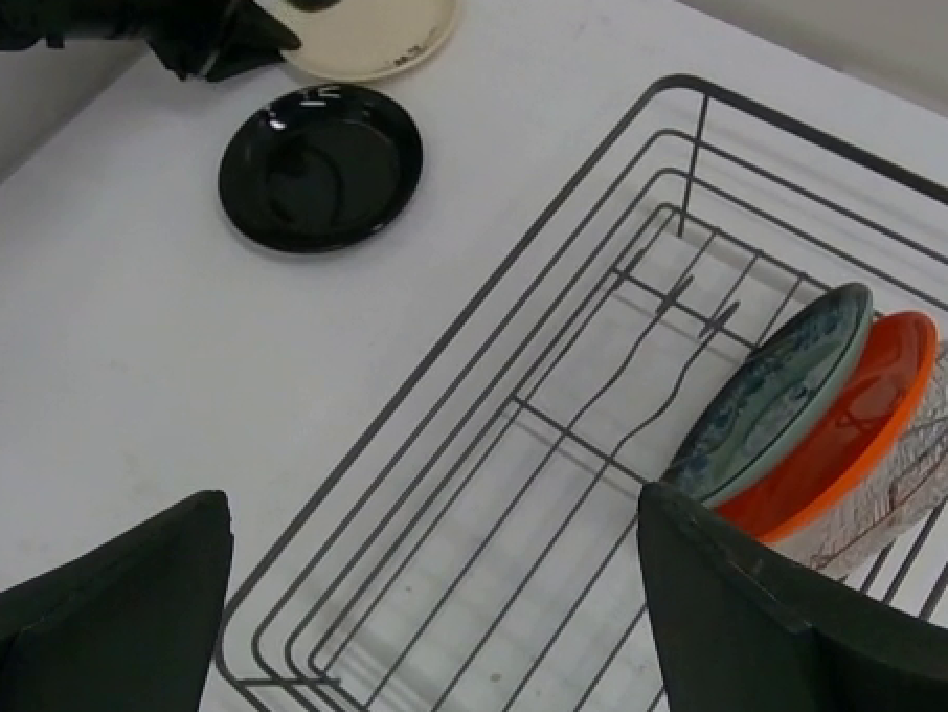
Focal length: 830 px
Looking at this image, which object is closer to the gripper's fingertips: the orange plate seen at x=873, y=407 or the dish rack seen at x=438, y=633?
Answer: the orange plate
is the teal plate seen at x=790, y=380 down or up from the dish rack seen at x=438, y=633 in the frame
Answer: up
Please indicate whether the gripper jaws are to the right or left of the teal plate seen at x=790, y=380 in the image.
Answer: left
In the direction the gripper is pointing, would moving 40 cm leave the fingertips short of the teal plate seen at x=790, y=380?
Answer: no
